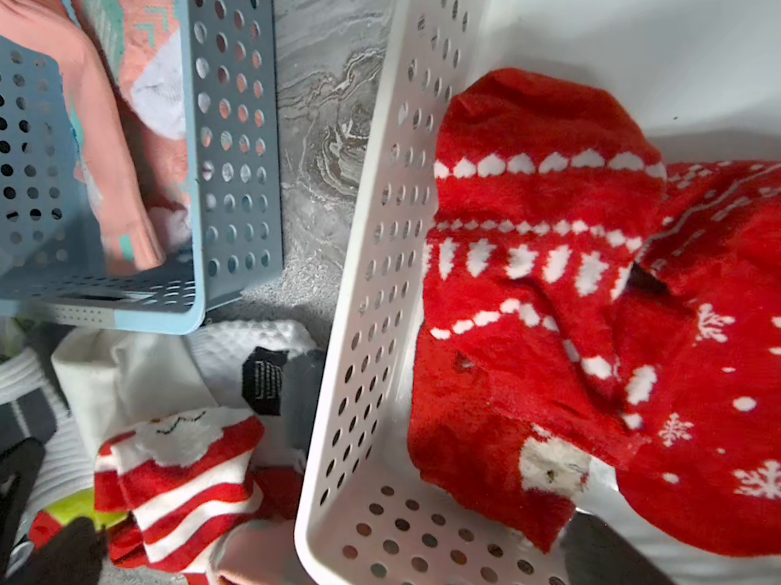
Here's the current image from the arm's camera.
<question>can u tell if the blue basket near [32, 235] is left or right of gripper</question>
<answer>left</answer>
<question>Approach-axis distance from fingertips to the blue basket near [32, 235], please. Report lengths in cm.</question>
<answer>25.9</answer>
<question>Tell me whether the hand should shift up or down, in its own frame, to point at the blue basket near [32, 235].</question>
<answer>down</answer>
